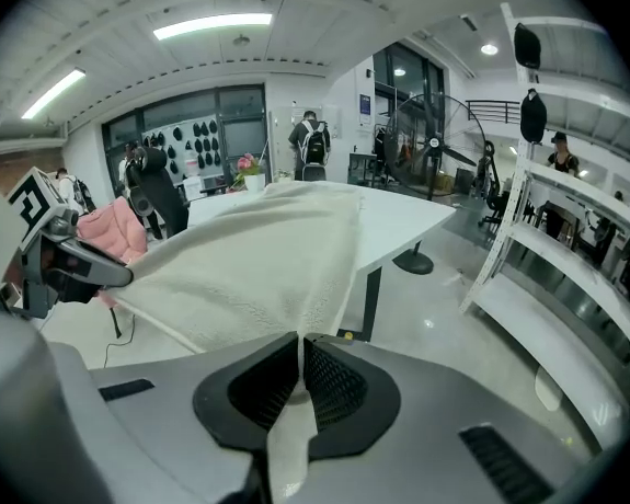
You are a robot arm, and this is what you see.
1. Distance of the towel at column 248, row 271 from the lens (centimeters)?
16.3 centimeters
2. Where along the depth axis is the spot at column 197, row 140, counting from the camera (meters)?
2.425 meters
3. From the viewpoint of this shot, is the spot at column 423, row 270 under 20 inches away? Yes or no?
No
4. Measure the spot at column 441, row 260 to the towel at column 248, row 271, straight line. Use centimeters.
194.0 centimeters
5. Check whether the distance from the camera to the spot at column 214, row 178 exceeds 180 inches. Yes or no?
No
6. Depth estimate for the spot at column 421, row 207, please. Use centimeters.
43.7 centimeters
